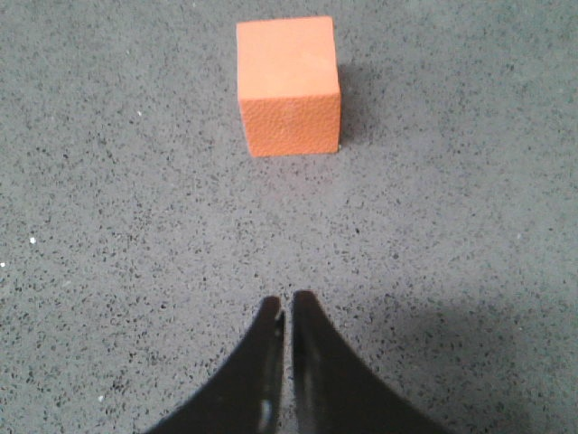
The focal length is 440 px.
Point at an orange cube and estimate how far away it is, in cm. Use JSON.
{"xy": [290, 94], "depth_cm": 24.9}
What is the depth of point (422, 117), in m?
0.311
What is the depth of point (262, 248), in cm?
27.1
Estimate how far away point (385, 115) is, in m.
0.313
